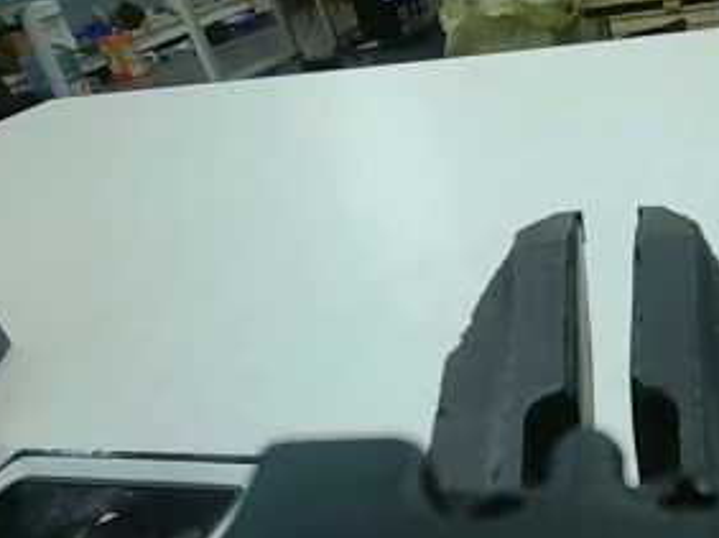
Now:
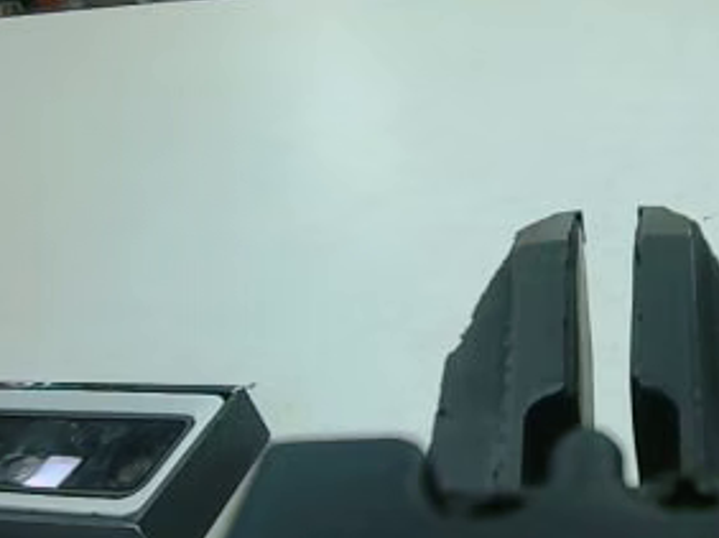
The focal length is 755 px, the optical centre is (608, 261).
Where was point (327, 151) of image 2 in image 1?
[378, 222]
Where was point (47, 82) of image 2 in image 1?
[120, 158]
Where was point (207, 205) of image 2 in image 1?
[264, 275]
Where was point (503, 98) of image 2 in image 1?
[547, 169]
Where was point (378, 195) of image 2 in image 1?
[426, 265]
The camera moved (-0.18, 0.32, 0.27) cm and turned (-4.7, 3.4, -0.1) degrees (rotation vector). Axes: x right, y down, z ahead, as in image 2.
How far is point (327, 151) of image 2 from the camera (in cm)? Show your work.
Same point in image 1: (378, 222)
Lens distortion: small
Without the rotation = (378, 222) rotated by (4.7, -3.4, 0.1) degrees = (326, 158)
Disparity in y = 158 - 151 = 7 px, too small to triangulate
Estimated depth: about 40.1 cm
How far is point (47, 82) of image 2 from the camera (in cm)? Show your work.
Same point in image 1: (120, 158)
Lens distortion: small
Without the rotation = (120, 158) rotated by (4.7, -3.4, 0.1) degrees = (46, 87)
Disparity in y = 87 - 82 = 5 px, too small to triangulate
Estimated depth: about 57.1 cm
